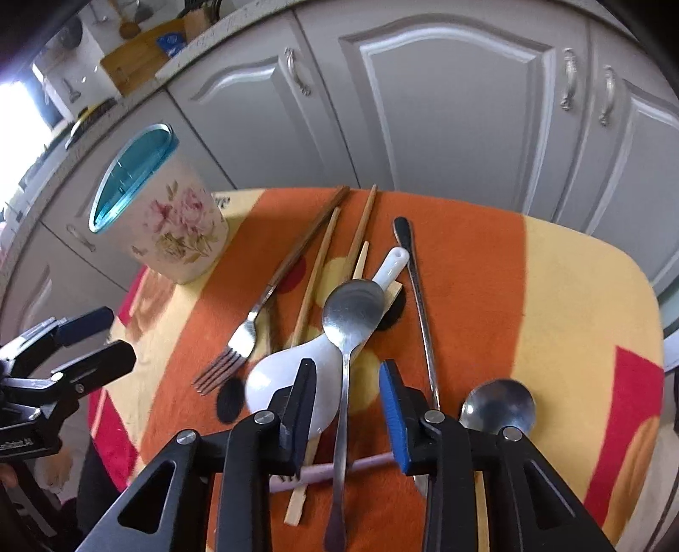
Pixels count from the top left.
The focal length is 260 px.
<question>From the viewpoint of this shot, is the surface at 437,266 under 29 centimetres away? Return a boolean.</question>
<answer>True</answer>
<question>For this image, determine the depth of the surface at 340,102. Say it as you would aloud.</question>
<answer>Thirty-eight centimetres.</answer>
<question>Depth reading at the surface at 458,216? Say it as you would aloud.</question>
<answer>Eighteen centimetres.</answer>
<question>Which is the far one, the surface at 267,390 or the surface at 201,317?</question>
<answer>The surface at 201,317.</answer>
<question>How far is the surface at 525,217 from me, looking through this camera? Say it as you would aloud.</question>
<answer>Sixteen centimetres.</answer>
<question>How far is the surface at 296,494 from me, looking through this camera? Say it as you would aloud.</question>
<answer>Twelve centimetres.</answer>
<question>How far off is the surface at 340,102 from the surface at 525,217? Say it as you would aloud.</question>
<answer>Forty centimetres.</answer>
